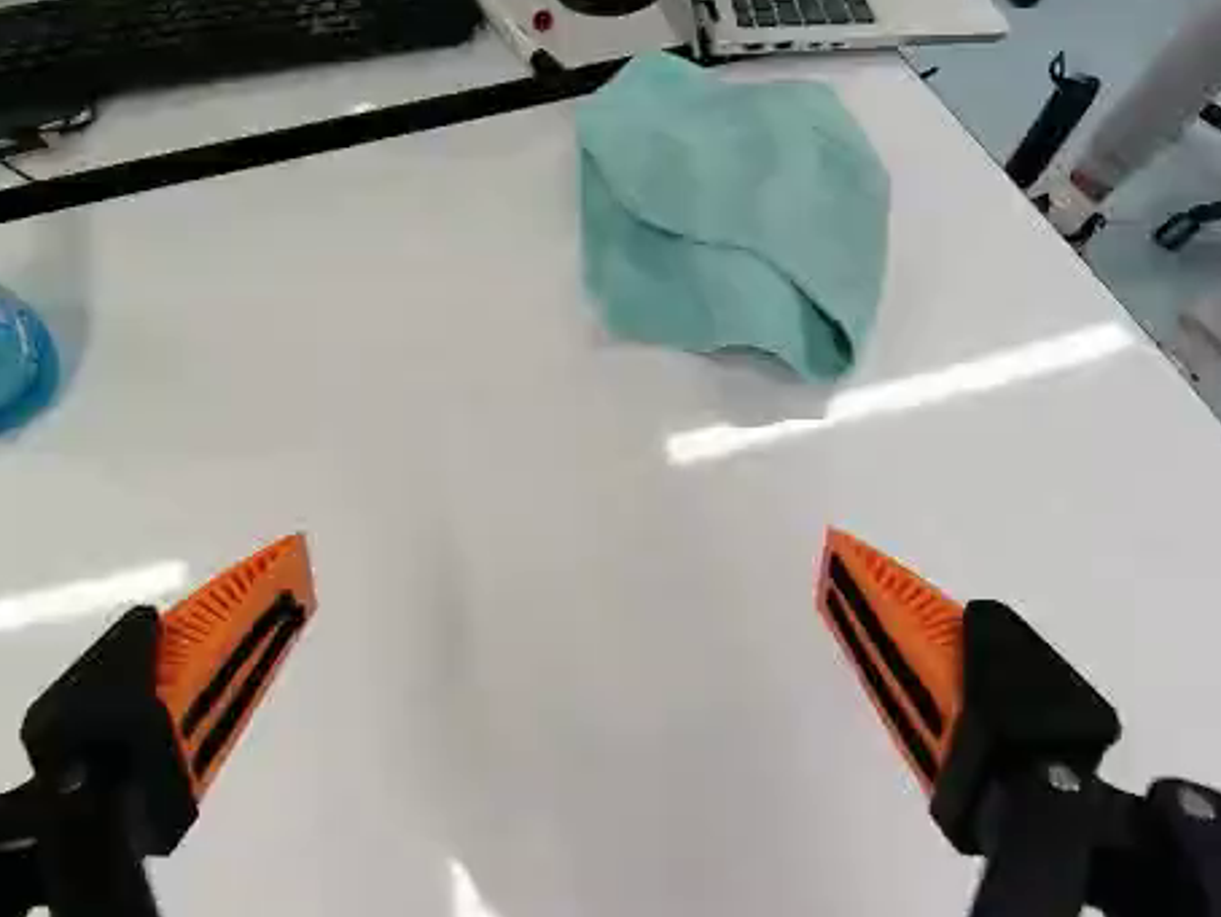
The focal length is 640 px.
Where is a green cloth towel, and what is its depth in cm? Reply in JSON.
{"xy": [732, 197], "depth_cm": 35.6}
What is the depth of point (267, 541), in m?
0.32
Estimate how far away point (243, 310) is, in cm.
38.6
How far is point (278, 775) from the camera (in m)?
0.26
